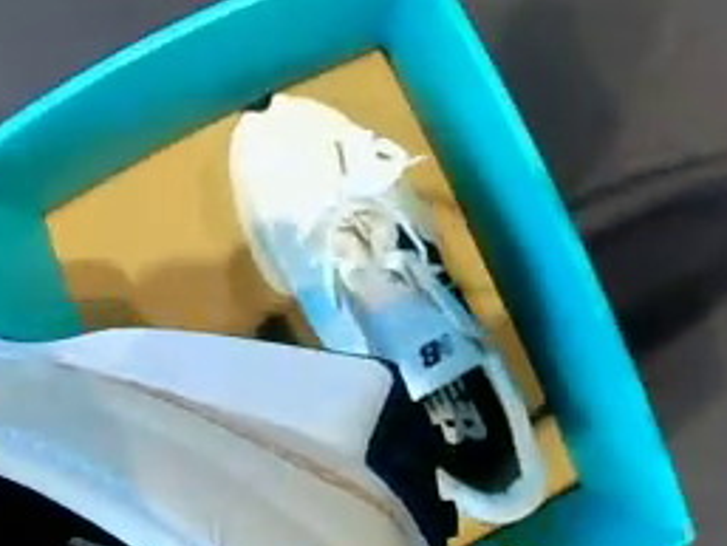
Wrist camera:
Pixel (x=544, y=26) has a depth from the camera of 17 inches.
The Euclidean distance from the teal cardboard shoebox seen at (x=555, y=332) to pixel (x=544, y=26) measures 10 inches.
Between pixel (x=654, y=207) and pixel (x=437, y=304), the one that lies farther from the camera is pixel (x=654, y=207).
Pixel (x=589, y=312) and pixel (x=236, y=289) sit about 9 inches from each other.
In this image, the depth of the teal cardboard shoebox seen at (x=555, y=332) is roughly 14 inches.
